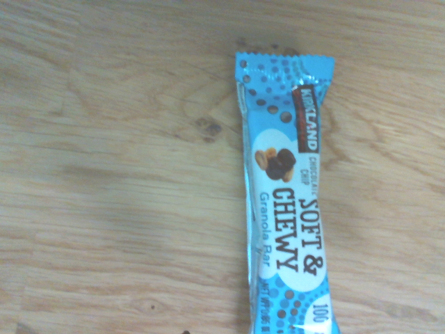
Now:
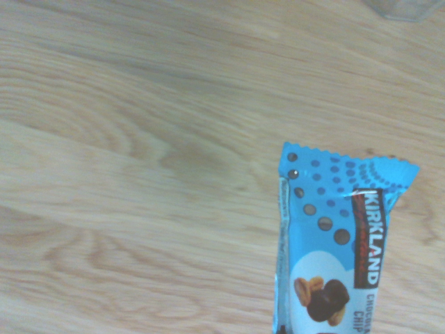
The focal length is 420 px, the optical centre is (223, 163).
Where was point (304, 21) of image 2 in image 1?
out of view
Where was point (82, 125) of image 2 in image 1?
out of view
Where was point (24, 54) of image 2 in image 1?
out of view
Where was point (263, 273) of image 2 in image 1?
[93, 238]
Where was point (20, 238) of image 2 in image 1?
out of view
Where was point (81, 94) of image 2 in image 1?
out of view
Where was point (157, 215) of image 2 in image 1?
out of view
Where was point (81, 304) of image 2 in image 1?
out of view
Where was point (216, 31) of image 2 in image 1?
out of view
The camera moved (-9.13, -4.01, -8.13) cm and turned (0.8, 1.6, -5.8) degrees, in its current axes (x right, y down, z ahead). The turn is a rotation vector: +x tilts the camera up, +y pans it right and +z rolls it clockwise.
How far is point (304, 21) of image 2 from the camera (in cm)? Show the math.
Same point in image 1: out of view, so can't triangulate
Depth ≈ 27.8 cm
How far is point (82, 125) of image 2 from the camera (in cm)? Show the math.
Same point in image 1: out of view, so can't triangulate
Depth ≈ 26.4 cm
